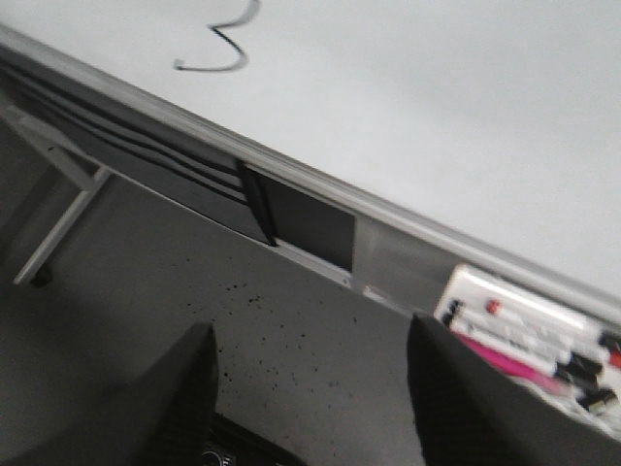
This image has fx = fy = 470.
[request] How far away from the viewer does the spot at pixel (x=341, y=168) sit in cm? Roughly is fine. Tell me briefly.
[reply] The range from the camera to the spot at pixel (x=341, y=168) is 35 centimetres.
[request] How far away from the viewer does the spot at pixel (x=279, y=425) sit in cm? Roughly is fine. Tell me briefly.
[reply] The range from the camera to the spot at pixel (x=279, y=425) is 106 centimetres.
[request] How far away from the viewer does the spot at pixel (x=145, y=47) sit in cm? Roughly is fine. Tell me briefly.
[reply] The range from the camera to the spot at pixel (x=145, y=47) is 37 centimetres.
[request] How far away from the viewer does the spot at pixel (x=335, y=301) sit in cm? Roughly is fine. Tell me briefly.
[reply] The range from the camera to the spot at pixel (x=335, y=301) is 116 centimetres.
[request] How far away from the viewer does the spot at pixel (x=546, y=154) sit in cm? Roughly is fine. Tell me briefly.
[reply] The range from the camera to the spot at pixel (x=546, y=154) is 28 centimetres.
[request] How far away from the viewer does the spot at pixel (x=306, y=22) sit in cm? Roughly is fine. Tell me briefly.
[reply] The range from the camera to the spot at pixel (x=306, y=22) is 30 centimetres.
[request] What depth does the camera see the spot at pixel (x=64, y=224) at in cm? Roughly is fine. Tell me briefly.
[reply] The spot at pixel (x=64, y=224) is at a depth of 119 centimetres.
[request] What's the straight distance from the spot at pixel (x=546, y=154) over to the spot at pixel (x=341, y=168) in cm? Roughly is fine. Tell me briefly.
[reply] Between the spot at pixel (x=546, y=154) and the spot at pixel (x=341, y=168), the distance is 14 centimetres.
